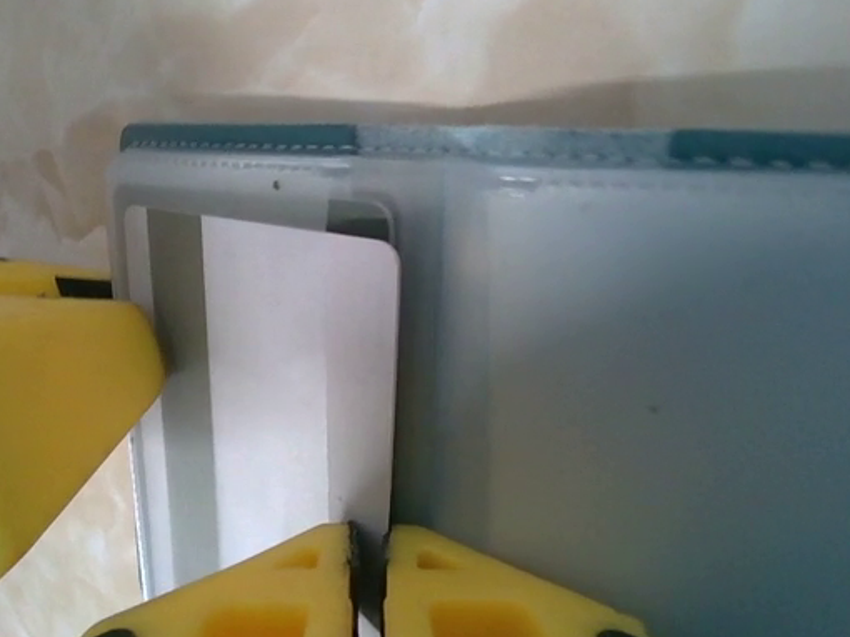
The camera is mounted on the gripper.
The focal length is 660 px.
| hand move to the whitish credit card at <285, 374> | Left: 1 cm, up: 2 cm, forward: 2 cm |
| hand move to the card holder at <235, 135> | Left: 2 cm, up: 5 cm, forward: 4 cm |
